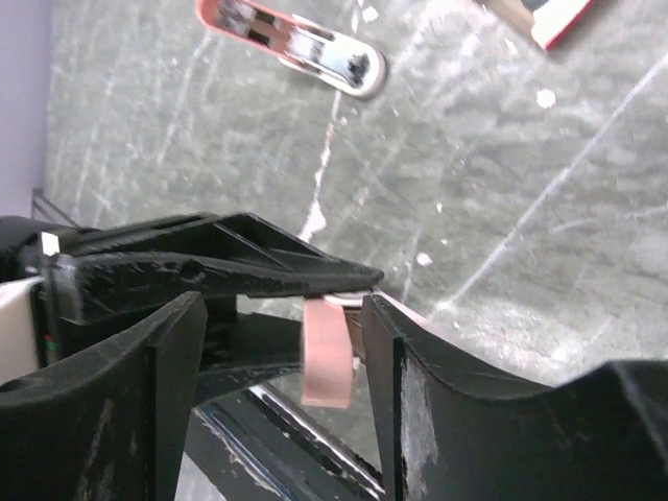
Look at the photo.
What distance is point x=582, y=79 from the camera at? 7.7 inches or so.
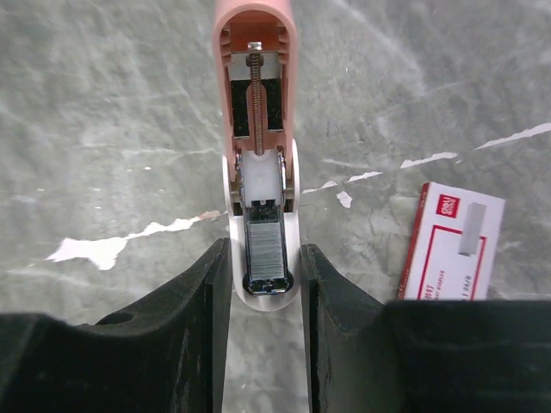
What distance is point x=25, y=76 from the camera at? 7.7 inches or so.
